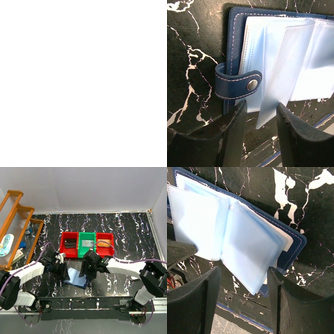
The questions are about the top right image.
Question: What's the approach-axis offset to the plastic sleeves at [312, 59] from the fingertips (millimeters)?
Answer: The plastic sleeves at [312, 59]: 35 mm.

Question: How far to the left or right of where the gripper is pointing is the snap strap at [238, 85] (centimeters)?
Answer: Best guess: 1.5 cm left.

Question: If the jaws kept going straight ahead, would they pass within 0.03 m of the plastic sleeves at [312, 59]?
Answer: no

